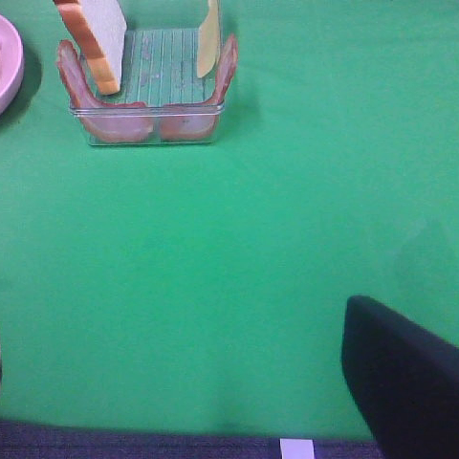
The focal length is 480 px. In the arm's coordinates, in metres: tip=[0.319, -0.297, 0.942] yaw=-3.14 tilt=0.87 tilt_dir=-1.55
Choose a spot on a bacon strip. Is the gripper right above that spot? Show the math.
Bacon strip: at (116, 129)
Going straight down, the gripper lands at: (161, 421)
Error right in the image ≈ -0.041 m
Error up in the image ≈ 0.235 m
Image right, in the arm's axes = (cos(yaw), sin(yaw)) = (cos(-3.14), sin(-3.14)) = (-1.000, -0.002)
Image up, in the arm's axes = (-sin(yaw), cos(yaw)) = (0.002, -1.000)
Move = error right × image right + error up × image up = -0.041 × (-1.000, -0.002) + 0.235 × (0.002, -1.000) = (0.041, -0.235) m
Goal = tip + move = (0.319, -0.297) + (0.041, -0.235) = (0.360, -0.532) m
Length of the move = √(0.041² + (-0.235)²) = 0.239 m
Lined up (within 0.02 m)? 0.239 ≥ 0.02, so no
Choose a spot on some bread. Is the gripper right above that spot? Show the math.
Bread: at (97, 24)
Going straight down, the gripper lands at: (161, 421)
Error right in the image ≈ -0.058 m
Error up in the image ≈ 0.326 m
Image right, in the arm's axes = (cos(yaw), sin(yaw)) = (cos(-3.14), sin(-3.14)) = (-1.000, -0.002)
Image up, in the arm's axes = (-sin(yaw), cos(yaw)) = (0.002, -1.000)
Move = error right × image right + error up × image up = -0.058 × (-1.000, -0.002) + 0.326 × (0.002, -1.000) = (0.059, -0.326) m
Goal = tip + move = (0.319, -0.297) + (0.059, -0.326) = (0.378, -0.623) m
Length of the move = √(0.059² + (-0.326)²) = 0.331 m
Lined up (within 0.02 m)? 0.331 ≥ 0.02, so no
